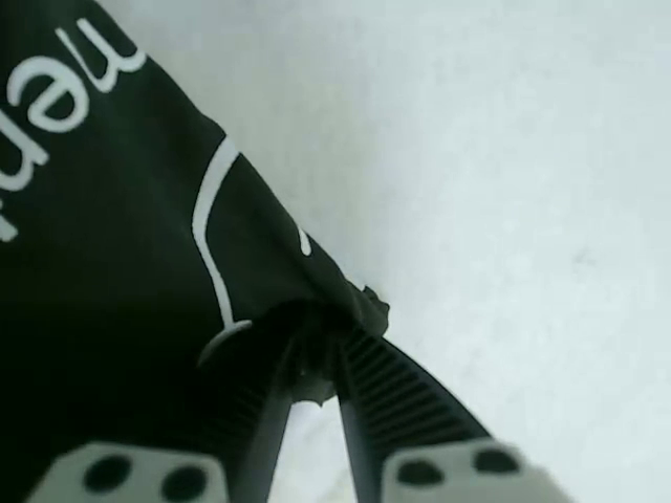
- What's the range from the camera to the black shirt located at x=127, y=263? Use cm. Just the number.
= 11.4
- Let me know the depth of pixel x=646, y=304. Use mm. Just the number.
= 152
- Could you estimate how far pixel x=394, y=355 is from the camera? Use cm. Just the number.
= 10.8
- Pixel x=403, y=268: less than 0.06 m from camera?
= No.
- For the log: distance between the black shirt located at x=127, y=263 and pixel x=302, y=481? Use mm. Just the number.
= 74
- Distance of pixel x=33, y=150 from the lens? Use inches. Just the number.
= 4.2
